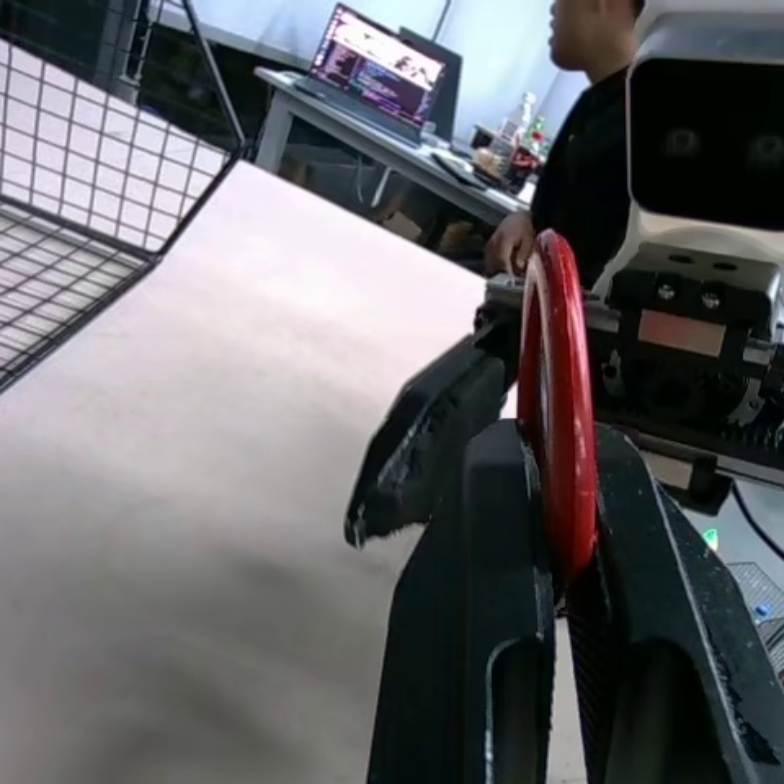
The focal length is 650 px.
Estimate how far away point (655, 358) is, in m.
0.145
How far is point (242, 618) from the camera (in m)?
0.165
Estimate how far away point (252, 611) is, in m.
0.168
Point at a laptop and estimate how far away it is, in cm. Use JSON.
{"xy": [363, 72], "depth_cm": 144.3}
